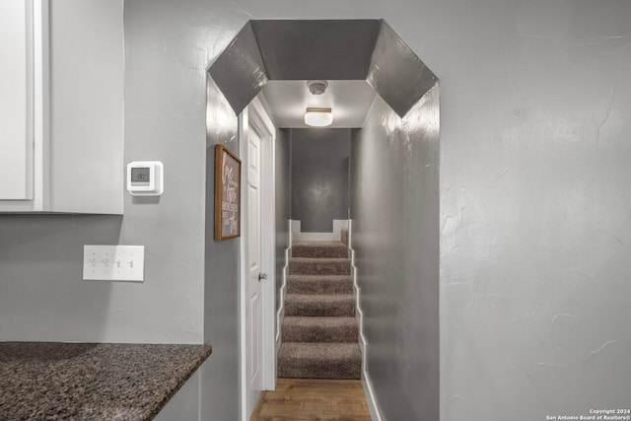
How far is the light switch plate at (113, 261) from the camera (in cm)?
116.8
